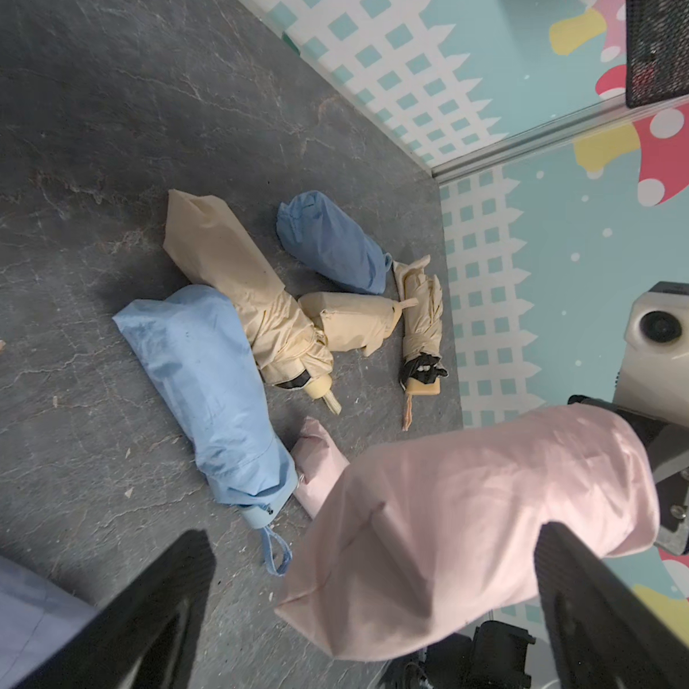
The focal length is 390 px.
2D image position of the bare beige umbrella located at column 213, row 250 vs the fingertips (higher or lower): Higher
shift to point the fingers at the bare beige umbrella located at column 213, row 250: Left by 111 mm; up by 15 mm
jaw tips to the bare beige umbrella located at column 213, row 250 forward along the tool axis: 208 mm
